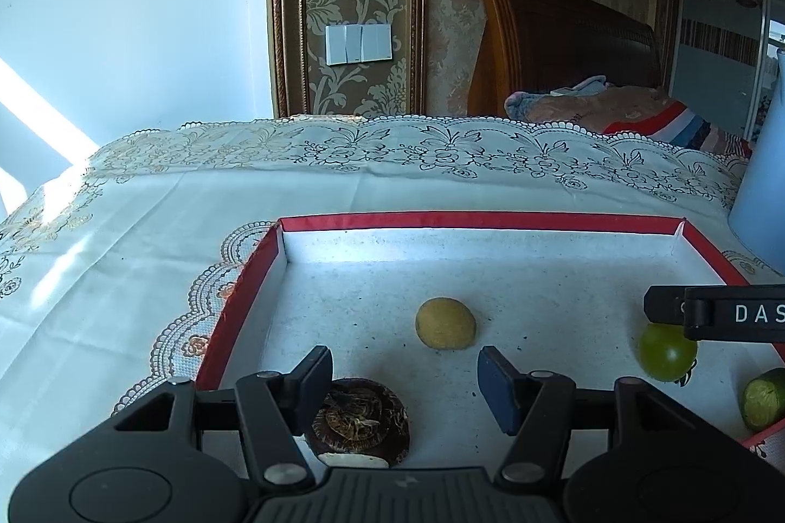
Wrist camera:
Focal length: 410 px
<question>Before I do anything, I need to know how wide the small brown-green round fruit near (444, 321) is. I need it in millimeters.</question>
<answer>30 mm</answer>
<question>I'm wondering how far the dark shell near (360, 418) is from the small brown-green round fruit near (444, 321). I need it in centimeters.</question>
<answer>7.0 cm</answer>
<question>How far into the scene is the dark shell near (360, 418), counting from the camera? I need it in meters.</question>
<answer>0.147 m</answer>
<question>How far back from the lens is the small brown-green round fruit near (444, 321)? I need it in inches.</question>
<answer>7.8 in</answer>
